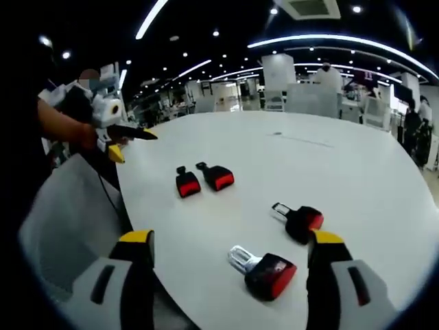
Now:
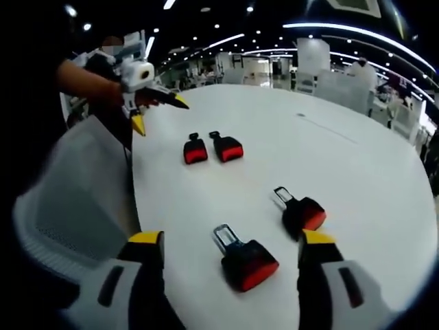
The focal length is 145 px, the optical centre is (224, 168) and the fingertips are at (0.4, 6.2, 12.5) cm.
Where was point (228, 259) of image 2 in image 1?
[248, 276]
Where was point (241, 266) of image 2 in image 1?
[264, 278]
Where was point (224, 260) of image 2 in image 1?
[246, 278]
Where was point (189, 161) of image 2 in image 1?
[184, 194]
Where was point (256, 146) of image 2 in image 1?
[243, 170]
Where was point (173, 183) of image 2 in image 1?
[173, 218]
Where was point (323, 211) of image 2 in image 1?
[320, 214]
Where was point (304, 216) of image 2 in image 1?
[305, 222]
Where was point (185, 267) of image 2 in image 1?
[209, 293]
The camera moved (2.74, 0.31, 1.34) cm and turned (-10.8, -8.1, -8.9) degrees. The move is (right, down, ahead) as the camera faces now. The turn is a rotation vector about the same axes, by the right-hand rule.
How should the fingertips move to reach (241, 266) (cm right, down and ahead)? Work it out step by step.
In image 1: (264, 278)
Lens distortion: too large to triangulate
Depth by eye ≈ 11.8 cm
Right of the camera ≈ 1.7 cm
Down from the camera ≈ 9.6 cm
Offset = (right, down, depth) − fingertips = (1.7, 9.6, 11.8) − (0.4, 6.2, 12.5) = (1.3, 3.4, -0.7) cm
Between the fingers? no
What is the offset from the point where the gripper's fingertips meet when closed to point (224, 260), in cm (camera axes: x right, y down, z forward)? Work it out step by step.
In image 1: (246, 278)
Lens distortion: large, but it mostly cancels out here
Without the rotation = (246, 278) rotated by (10.8, 8.1, 8.9) degrees = (250, 245)
Disparity in x = 250 − 224 = 26 px
Pixels from centre = 250 − 224 = 26 px
Depth = (focal length × move right − pixels from centre × move ahead) / disparity = (145 × 2.74 − 26 × 1.34) / 26 = (397.3 − 34.84) / 26 = 362.46 / 26 = 13.9 cm
Right of the camera ≈ 0.0 cm
Down from the camera ≈ 10.3 cm
Offset = (right, down, depth) − fingertips = (0.0, 10.3, 13.9) − (0.4, 6.2, 12.5) = (-0.4, 4.1, 1.4) cm
Between the fingers? no
